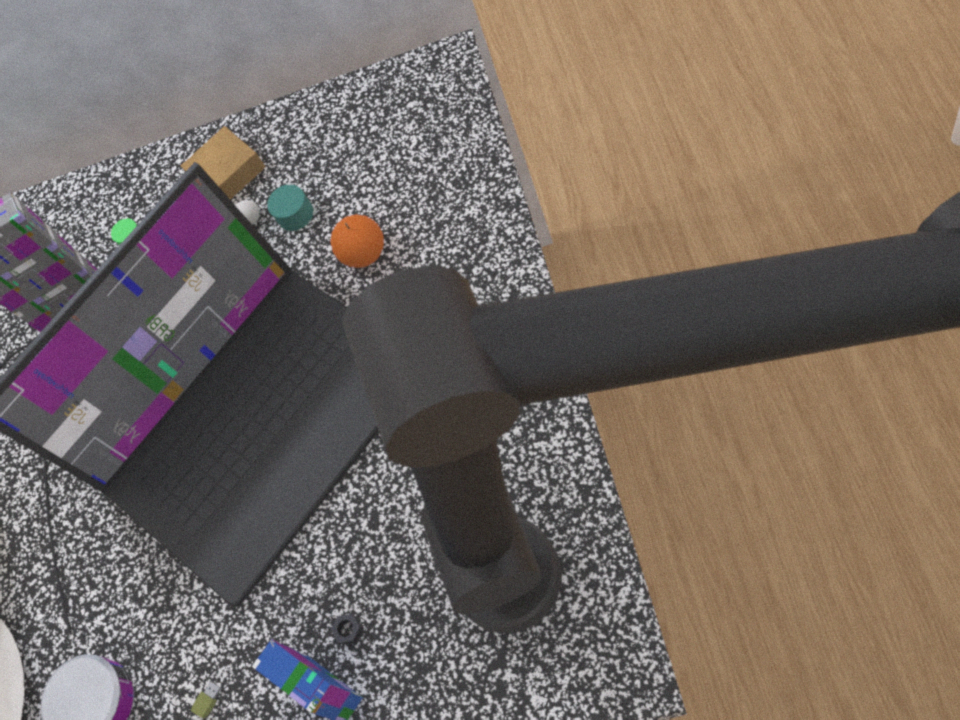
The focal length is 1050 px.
Nearer to camera: the nut located at (340,625), or the spot at (115,48)? Reply in plain English.
The nut located at (340,625) is in front.
Depth-wise, the spot at (190,218) or the box located at (307,682): which comes first? Reply in plain English.
The box located at (307,682), I think.
Looking at this photo, is the spot at (326,374) or the spot at (723,250) farther from where the picture was taken? Reply in plain English.
The farther one is the spot at (723,250).
How much distance separates the camera from the spot at (315,562)? Give it in inches. No need to be exact. Reply in plain English.
Maybe 42 inches.
In this picture, how far from the camera is the spot at (233,279)? Give it in inches. No need to be exact. Reply in plain English.
It's roughly 45 inches from the lens.
